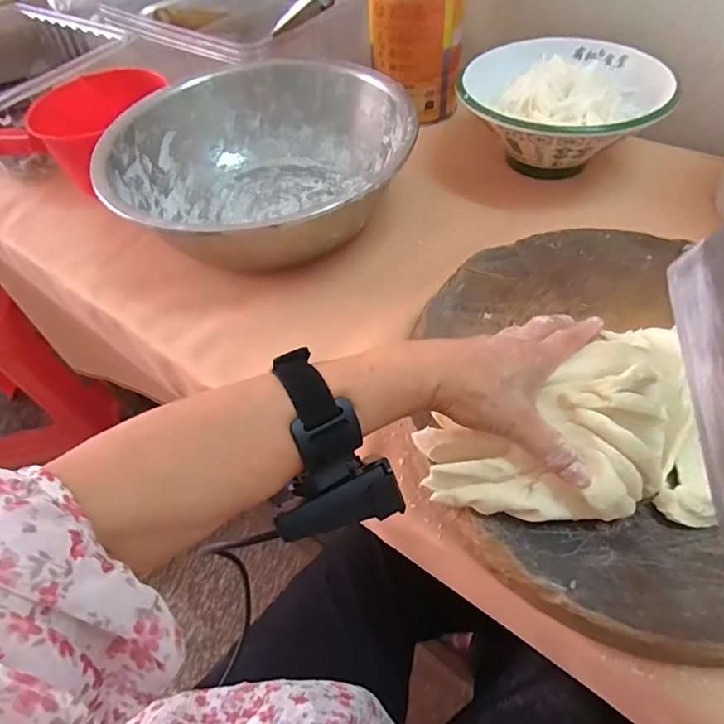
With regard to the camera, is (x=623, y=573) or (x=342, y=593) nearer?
(x=623, y=573)

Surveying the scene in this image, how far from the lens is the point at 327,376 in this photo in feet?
0.89

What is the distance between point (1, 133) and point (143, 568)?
0.60m

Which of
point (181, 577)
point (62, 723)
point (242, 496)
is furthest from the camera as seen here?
point (181, 577)

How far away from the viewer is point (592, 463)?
29.1 cm

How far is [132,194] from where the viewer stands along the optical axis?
55.4cm

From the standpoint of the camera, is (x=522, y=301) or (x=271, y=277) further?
(x=271, y=277)

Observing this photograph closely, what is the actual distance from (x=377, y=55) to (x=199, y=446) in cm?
63.2

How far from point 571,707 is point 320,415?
0.40 metres

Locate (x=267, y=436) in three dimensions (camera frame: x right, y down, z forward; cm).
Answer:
(-4.7, 3.7, 24.3)

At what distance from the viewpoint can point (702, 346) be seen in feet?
0.90

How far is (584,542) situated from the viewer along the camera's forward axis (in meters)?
0.31

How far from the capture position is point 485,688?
50.6cm

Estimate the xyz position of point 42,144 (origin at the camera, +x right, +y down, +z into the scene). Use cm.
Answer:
(-40.2, -27.3, 61.4)

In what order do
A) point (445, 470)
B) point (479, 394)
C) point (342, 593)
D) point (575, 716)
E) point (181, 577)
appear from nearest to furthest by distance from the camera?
1. point (479, 394)
2. point (445, 470)
3. point (575, 716)
4. point (342, 593)
5. point (181, 577)

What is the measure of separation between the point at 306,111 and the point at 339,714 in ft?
2.21

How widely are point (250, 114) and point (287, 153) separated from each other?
68mm

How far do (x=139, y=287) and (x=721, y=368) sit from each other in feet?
1.75

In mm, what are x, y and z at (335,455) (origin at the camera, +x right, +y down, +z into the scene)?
(-15, 51, 270)

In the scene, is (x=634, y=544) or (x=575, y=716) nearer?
(x=634, y=544)

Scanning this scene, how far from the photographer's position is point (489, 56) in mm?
593

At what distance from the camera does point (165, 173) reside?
622mm

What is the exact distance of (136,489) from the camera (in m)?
0.21
